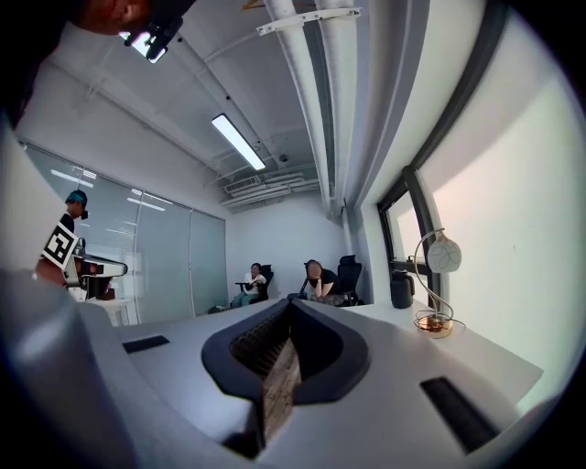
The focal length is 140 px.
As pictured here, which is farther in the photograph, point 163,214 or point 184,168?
point 184,168

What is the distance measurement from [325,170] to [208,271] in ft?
10.405

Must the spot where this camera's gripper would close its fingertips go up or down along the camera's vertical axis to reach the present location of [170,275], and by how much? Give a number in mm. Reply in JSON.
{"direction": "down", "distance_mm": 717}

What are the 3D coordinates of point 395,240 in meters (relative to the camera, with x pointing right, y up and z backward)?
(1.371, -0.092, -1.592)

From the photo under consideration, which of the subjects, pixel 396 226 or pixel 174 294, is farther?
pixel 174 294

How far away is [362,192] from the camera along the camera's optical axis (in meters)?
1.757

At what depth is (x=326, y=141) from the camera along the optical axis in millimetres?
2364

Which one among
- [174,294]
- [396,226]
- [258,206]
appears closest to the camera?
[396,226]

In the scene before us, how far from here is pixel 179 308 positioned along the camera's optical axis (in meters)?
2.028

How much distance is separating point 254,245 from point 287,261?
0.995 metres

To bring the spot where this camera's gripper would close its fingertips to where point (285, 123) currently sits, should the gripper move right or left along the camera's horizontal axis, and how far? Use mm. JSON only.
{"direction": "left", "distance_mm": 103}

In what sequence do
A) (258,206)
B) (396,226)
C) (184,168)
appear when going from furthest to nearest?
(258,206), (184,168), (396,226)

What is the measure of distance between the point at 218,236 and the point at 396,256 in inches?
149.64

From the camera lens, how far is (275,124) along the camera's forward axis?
196.1 cm

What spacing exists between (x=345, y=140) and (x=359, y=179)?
0.803m

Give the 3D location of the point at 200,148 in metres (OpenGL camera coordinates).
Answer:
(-1.900, 1.774, -2.333)

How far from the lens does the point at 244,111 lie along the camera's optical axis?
5.240 ft

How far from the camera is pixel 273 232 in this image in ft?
11.286

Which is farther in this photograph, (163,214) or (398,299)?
(163,214)

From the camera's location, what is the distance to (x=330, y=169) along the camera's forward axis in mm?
2843

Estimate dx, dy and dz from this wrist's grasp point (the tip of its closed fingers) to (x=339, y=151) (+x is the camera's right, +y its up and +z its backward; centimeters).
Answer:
(41.9, 76.5, -96.2)

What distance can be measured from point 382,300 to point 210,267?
3.490m

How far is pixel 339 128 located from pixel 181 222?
308.8 centimetres

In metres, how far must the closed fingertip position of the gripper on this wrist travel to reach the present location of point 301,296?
2.673

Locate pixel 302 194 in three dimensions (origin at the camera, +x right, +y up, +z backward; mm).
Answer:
(271, 976, -3396)

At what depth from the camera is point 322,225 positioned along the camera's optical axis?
10.301ft

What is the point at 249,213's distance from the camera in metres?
3.719
